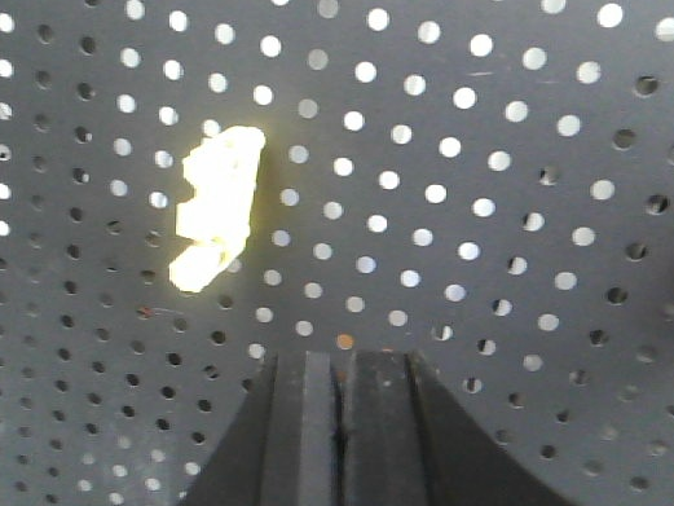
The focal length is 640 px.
What's the range from the camera to the spot at [617, 171]?

0.197 meters

Could you estimate how far the spot at [335, 16] is from the camera?

0.199 meters

Of the spot at [79, 441] and the spot at [664, 364], which one is farther from the camera?

the spot at [79, 441]

I'm wondering how far the spot at [458, 113] is from the spot at [164, 387].

0.165 meters

What's the distance from my viewpoint to the spot at [164, 387]?

0.272 meters

Estimate the distance from the camera to the spot at [458, 113].

0.201 meters

